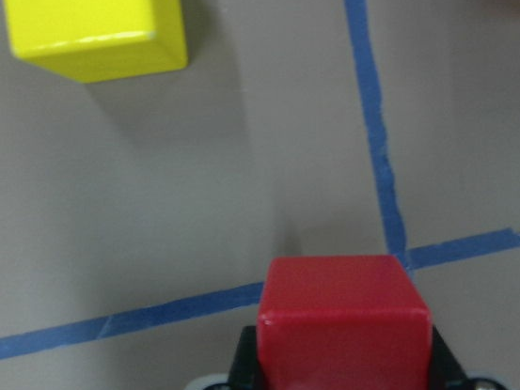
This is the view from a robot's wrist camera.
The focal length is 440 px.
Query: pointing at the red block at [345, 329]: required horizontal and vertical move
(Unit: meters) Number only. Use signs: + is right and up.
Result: (0.000, 0.021)
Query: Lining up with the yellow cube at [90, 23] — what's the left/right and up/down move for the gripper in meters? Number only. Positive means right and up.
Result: (-0.084, 0.115)
